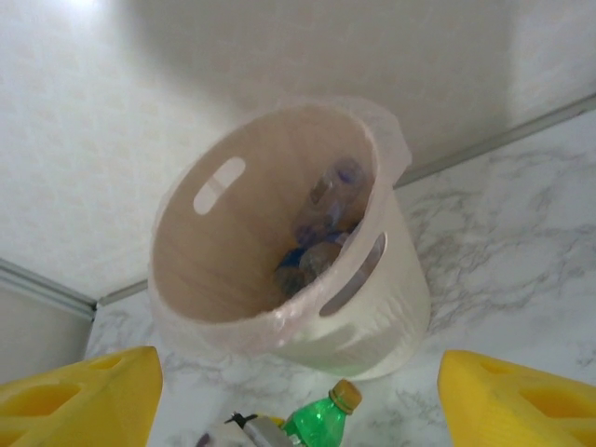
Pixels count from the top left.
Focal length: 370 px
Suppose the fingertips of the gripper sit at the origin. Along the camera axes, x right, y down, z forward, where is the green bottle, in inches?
(0.7, 6.9, 11.5)

